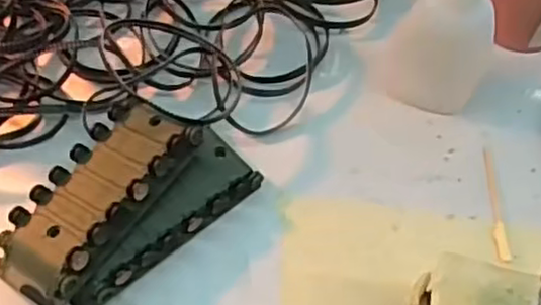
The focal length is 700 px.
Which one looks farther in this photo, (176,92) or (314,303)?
(176,92)

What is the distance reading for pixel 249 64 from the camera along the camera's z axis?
1.183ft

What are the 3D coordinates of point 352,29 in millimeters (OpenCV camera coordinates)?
(44, -66, 378)

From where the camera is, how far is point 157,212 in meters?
0.302

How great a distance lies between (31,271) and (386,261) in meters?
0.149

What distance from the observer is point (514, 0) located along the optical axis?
0.353 m

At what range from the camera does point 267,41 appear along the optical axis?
14.55 inches

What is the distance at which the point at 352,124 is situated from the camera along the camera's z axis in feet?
1.122

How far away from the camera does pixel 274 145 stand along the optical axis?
336 mm

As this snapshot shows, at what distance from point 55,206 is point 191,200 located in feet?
0.192

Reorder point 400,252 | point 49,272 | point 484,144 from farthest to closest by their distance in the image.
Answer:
1. point 484,144
2. point 400,252
3. point 49,272

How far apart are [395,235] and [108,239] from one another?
0.125m

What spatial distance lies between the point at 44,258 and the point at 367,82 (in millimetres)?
178

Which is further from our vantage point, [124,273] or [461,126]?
[461,126]

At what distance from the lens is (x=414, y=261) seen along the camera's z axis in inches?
12.09

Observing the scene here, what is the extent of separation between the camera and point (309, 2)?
14.85 inches

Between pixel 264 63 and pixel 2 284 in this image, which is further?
pixel 264 63

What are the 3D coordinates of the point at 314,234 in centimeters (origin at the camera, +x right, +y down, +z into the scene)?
(2.0, 3.6, 31.1)

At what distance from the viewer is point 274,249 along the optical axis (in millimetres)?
308

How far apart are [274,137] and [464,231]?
0.097 metres

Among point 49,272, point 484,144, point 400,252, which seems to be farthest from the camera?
point 484,144

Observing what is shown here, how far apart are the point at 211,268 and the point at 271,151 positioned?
0.211ft

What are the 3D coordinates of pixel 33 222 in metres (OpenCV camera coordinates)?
(-0.100, 0.030, 0.291)
